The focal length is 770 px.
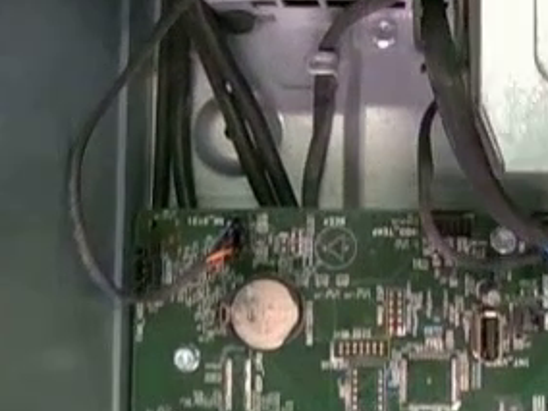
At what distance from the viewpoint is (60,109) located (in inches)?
7.80

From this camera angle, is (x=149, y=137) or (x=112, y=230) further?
(x=149, y=137)

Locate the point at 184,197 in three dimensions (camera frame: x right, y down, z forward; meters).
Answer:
(-0.028, -0.003, 0.252)

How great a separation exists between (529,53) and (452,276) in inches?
3.88

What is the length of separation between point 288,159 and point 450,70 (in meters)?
0.101

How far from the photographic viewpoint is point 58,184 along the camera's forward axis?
19.9 cm

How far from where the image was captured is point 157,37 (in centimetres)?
22.0

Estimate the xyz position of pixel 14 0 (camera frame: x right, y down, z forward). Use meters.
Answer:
(-0.055, -0.044, 0.173)

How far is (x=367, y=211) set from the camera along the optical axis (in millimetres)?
233

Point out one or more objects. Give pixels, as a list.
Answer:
- black cables [452,130]

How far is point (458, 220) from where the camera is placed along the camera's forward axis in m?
0.226

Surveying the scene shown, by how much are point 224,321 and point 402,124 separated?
0.082 metres

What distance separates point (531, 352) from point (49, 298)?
0.444ft

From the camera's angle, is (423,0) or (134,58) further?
(134,58)

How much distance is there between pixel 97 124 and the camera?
0.715 ft

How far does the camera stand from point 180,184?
25.3 cm

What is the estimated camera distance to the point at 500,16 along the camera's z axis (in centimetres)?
14.6
